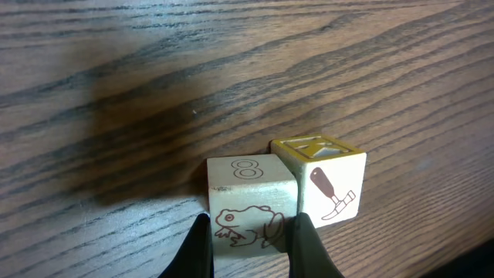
Question: open gripper how much for the block near (251,180)? Measure in centimetres. Tell me briefly.
Answer: About 3.0 cm.

Question: Tell me the distance from the viewpoint to the block near (251,180). Measure in centimetres. Tell me briefly.
Answer: Roughly 8.8 cm from the viewpoint.

